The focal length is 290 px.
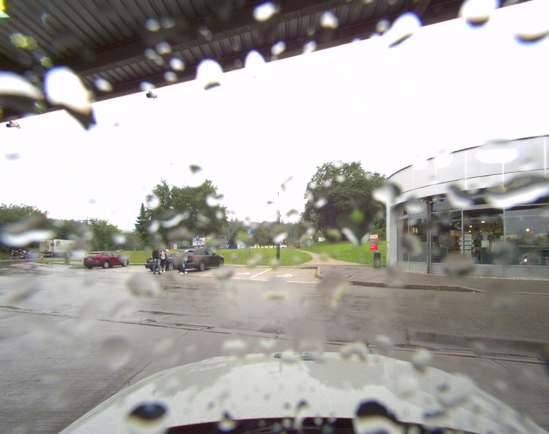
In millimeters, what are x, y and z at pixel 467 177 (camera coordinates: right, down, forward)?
(8251, -1634, 11876)

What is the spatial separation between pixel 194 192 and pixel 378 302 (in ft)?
175

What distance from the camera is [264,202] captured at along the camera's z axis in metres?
22.4

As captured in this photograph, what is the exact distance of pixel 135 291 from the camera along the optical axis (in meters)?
10.5

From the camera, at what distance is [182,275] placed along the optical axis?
18.3 m

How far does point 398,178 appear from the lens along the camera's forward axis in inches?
609

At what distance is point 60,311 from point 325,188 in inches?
1493

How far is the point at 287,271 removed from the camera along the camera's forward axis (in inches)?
690

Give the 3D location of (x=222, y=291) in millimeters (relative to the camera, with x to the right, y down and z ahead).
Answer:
(-1847, 2646, 10196)

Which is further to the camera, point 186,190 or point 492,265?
point 186,190

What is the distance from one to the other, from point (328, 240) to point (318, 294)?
45.2m

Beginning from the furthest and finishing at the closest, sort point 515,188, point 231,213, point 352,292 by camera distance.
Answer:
point 231,213
point 515,188
point 352,292

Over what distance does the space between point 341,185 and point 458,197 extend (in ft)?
94.9

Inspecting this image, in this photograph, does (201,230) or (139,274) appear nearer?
(139,274)

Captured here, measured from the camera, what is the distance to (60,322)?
6135 mm

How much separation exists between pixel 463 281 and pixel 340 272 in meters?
5.66

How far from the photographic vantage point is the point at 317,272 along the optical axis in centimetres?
1484

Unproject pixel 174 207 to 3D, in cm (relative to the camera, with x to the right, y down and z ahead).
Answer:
(-1846, -153, 5513)

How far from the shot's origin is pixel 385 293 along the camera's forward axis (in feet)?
28.1

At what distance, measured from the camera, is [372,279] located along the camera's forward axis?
11116mm

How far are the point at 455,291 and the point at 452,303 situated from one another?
1987 mm

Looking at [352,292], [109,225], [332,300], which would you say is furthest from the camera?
[109,225]

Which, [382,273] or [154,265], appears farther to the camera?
[154,265]
